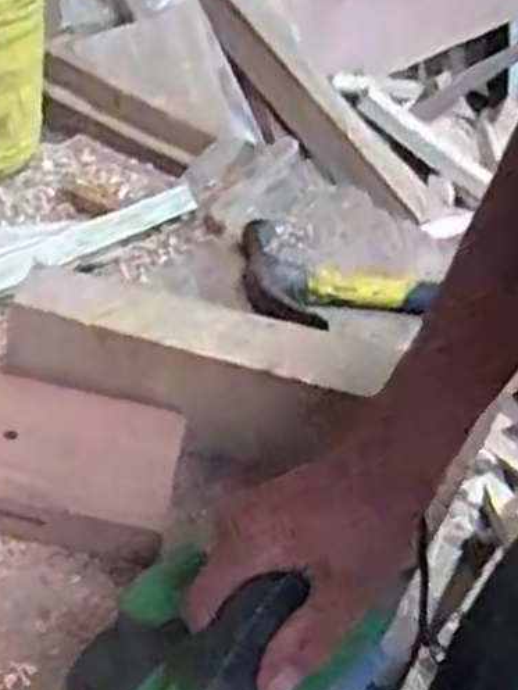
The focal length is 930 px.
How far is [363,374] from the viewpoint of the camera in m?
0.623

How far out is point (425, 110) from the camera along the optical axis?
1666mm

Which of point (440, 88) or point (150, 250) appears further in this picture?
point (440, 88)

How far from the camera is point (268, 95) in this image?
4.806 ft

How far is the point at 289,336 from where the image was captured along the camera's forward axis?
655mm

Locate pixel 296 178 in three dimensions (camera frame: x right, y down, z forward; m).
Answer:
(0.035, -0.156, 0.945)

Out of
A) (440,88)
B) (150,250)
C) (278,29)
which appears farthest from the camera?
(440,88)

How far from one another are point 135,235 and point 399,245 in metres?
0.243

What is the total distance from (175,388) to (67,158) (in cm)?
38.4

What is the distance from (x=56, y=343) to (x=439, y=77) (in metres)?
1.275

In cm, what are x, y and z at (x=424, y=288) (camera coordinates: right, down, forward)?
(14.2, -4.6, 83.5)

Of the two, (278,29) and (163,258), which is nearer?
(163,258)

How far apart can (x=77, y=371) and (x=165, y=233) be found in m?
0.239

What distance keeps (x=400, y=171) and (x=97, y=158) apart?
29.71 inches

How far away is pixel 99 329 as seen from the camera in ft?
2.066

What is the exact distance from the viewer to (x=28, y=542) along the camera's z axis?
59.6 cm

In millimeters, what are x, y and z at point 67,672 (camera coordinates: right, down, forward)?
(-117, 199, 538)

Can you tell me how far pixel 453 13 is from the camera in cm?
180.7

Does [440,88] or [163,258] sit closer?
[163,258]

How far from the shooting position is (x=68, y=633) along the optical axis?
557 millimetres

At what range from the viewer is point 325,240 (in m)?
0.876

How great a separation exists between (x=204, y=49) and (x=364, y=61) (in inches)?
14.28

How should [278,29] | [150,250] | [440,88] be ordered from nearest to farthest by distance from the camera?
[150,250]
[278,29]
[440,88]
